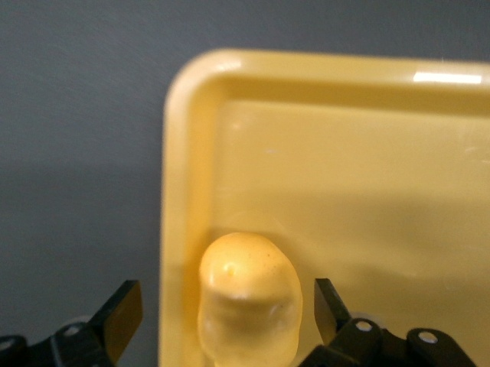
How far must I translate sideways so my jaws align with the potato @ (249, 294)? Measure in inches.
0.5 in to the right
